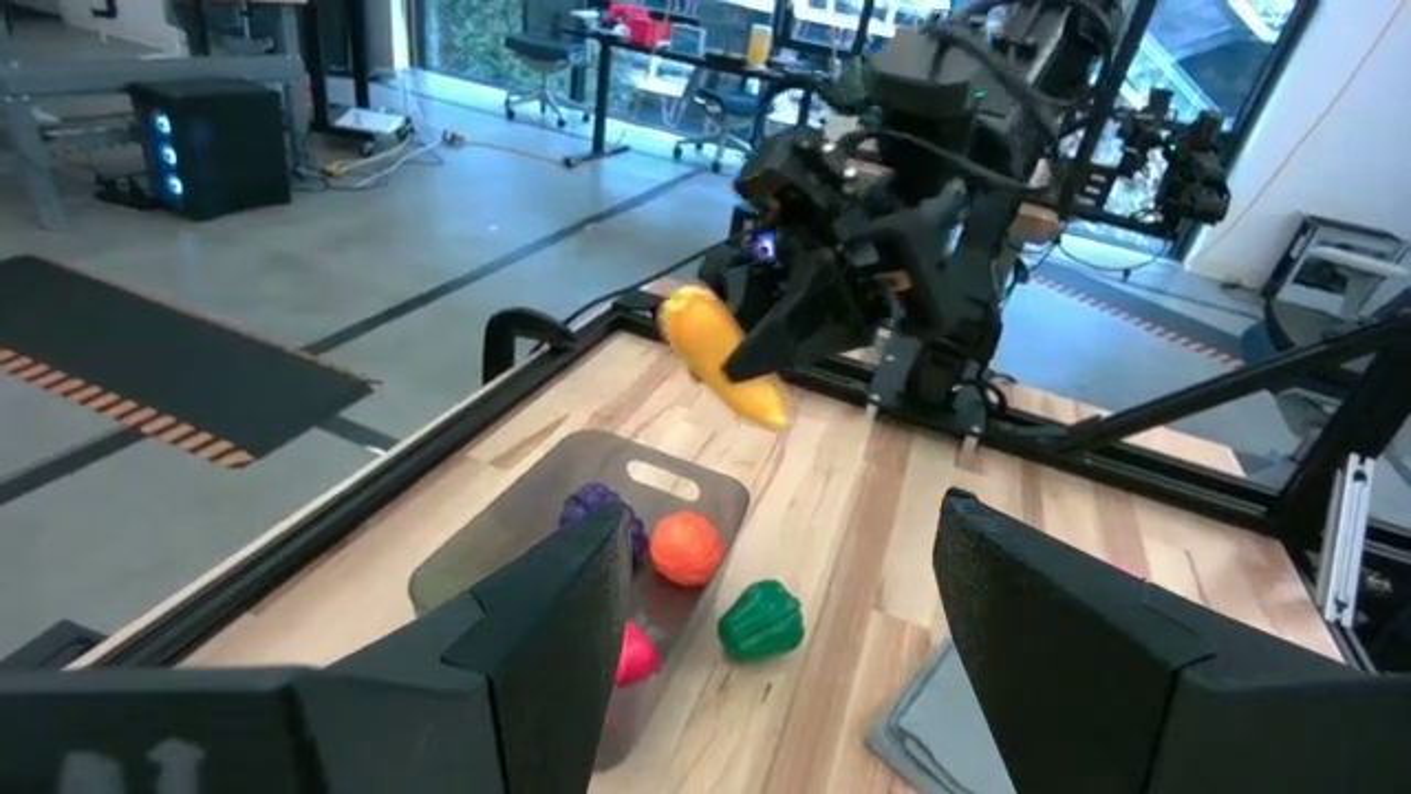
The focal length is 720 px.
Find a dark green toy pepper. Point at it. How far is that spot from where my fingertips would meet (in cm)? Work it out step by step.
Where the fingertips would meet: pixel (779, 529), depth ≈ 11.0 cm
Dark green toy pepper: pixel (761, 625), depth ≈ 44.7 cm
Ahead = object depth - fingertip depth = 44.7 - 11.0 = 33.7 cm
Right of the fingertips ≈ 2.0 cm
Down from the fingertips ≈ 11.9 cm
Straight-line distance = sqrt(ahead^2 + right^2 + down^2) = sqrt(33.7^2 + 2.0^2 + 11.9^2) = 35.8 cm
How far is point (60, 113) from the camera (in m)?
3.240
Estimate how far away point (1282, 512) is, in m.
0.693
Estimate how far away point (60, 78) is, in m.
2.836
